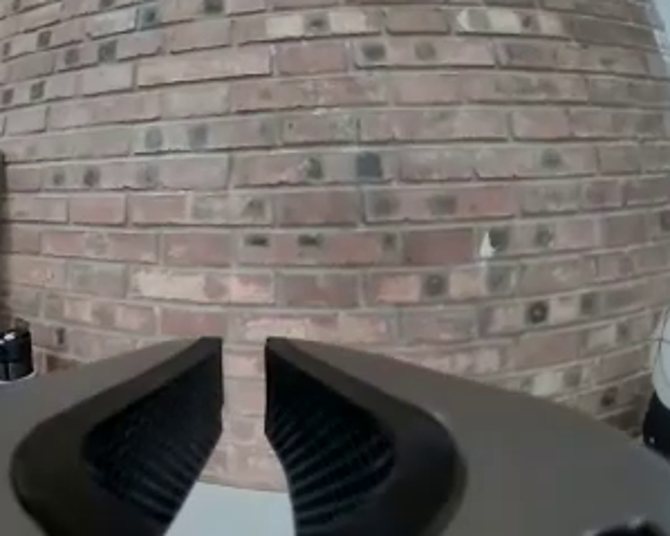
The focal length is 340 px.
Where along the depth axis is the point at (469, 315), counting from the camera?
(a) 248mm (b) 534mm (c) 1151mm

(b) 534mm

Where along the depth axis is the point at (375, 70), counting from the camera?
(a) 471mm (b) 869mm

(a) 471mm

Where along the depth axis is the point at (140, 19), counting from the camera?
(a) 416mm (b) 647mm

(a) 416mm

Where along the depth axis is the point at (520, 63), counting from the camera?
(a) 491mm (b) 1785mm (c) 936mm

(a) 491mm

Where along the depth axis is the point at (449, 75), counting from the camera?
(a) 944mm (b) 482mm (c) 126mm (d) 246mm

(b) 482mm

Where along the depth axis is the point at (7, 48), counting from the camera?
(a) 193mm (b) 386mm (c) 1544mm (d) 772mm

(b) 386mm

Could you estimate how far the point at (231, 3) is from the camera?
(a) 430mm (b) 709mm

(a) 430mm

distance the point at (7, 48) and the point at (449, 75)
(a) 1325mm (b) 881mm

(b) 881mm

